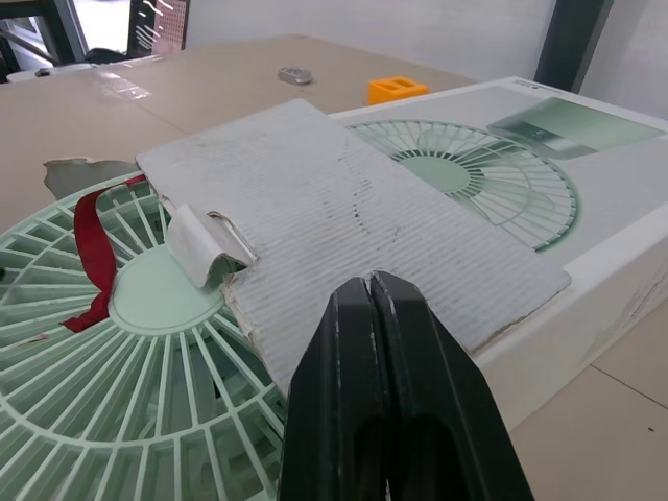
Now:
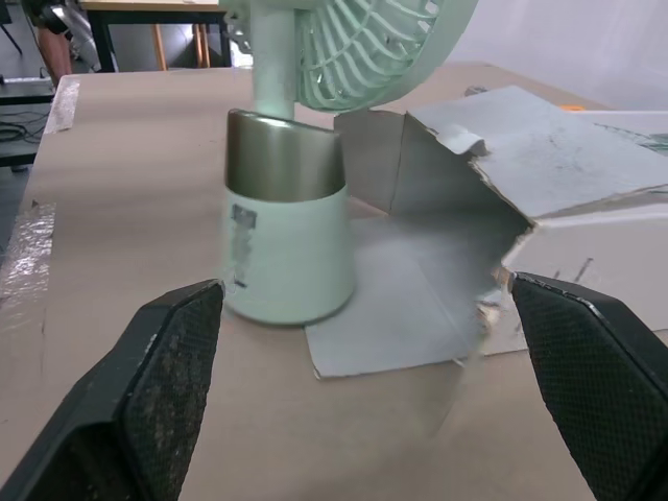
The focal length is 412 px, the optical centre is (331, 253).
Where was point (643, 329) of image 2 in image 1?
on the gripper
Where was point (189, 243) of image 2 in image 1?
out of view
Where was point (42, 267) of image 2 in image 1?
out of view
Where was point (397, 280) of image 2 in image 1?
hidden
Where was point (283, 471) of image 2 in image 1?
out of view
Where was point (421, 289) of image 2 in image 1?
hidden
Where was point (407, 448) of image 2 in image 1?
out of view
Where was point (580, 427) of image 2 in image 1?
on the gripper
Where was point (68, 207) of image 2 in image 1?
out of view
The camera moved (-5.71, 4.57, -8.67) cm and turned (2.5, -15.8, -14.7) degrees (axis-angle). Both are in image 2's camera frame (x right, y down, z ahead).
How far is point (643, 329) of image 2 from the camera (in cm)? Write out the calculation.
Match in image 1: it moves with the camera, so can't triangulate
Depth by eye: about 6.8 cm
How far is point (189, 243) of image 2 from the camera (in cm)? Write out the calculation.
Match in image 1: out of view, so can't triangulate
Depth by eye: about 27.8 cm
